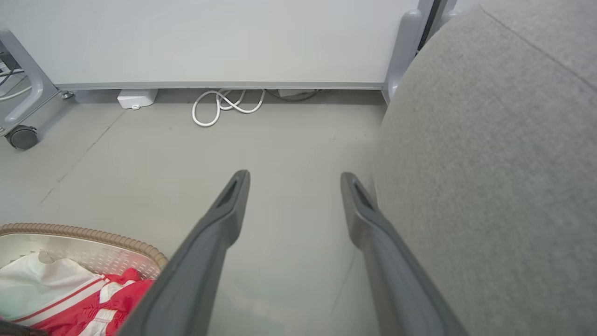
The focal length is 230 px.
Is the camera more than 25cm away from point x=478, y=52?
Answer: no
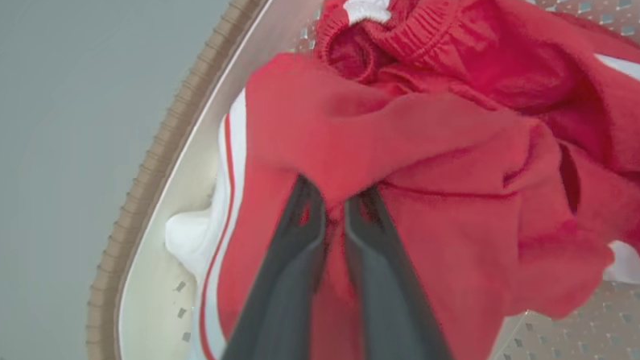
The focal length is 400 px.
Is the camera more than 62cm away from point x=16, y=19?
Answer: no
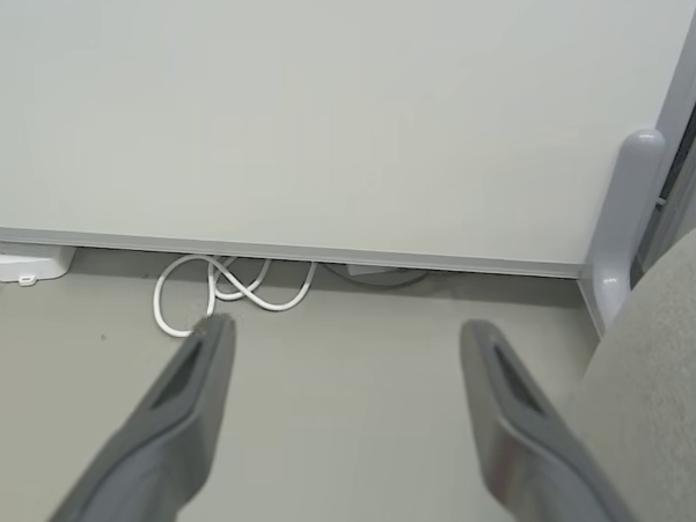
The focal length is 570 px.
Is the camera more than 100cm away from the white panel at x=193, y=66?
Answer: no
